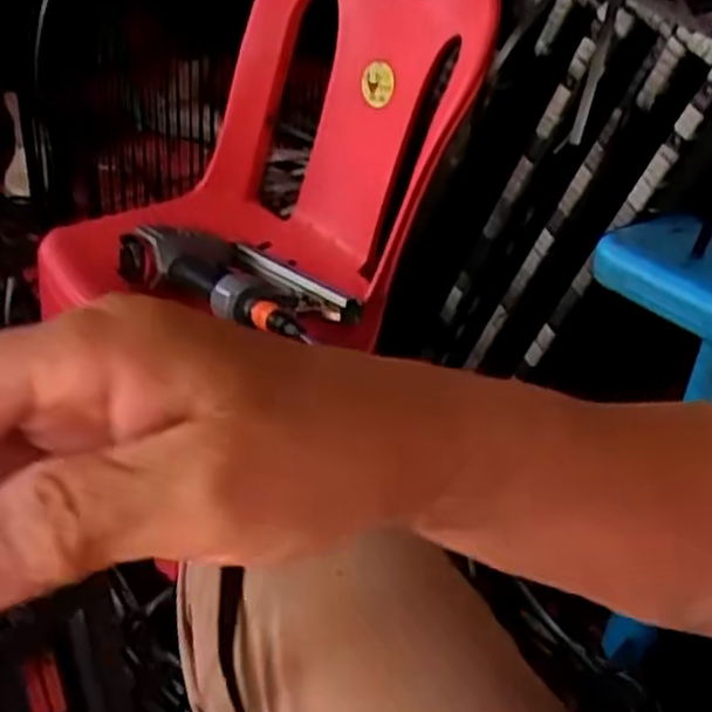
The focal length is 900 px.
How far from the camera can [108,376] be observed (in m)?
0.191

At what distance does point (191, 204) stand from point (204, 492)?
100.5cm

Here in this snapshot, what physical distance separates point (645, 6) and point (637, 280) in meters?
0.231

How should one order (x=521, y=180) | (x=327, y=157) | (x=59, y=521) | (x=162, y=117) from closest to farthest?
1. (x=59, y=521)
2. (x=521, y=180)
3. (x=327, y=157)
4. (x=162, y=117)

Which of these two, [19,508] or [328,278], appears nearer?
[19,508]

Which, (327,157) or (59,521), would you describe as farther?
(327,157)

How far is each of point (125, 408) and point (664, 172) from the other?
66.2cm

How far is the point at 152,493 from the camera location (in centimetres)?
18.6

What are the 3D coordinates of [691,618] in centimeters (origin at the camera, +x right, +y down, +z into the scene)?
(12.7, 9.9, 33.7)

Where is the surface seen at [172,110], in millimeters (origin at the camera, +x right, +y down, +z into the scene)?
(-386, -518, 1893)

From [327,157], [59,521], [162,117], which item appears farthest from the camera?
[162,117]

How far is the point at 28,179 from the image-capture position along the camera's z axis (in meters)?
1.781

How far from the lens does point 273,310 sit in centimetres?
83.8

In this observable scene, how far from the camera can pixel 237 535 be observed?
192mm

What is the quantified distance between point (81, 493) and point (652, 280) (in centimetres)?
61.0

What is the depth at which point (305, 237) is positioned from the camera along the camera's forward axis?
1.135 metres

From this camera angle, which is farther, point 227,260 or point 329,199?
point 329,199

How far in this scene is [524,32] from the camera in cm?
81.7

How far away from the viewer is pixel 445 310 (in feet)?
3.556

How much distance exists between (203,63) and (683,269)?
137.8cm

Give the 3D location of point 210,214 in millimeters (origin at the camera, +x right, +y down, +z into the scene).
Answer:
(-184, -178, 1133)

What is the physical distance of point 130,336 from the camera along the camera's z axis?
194 mm
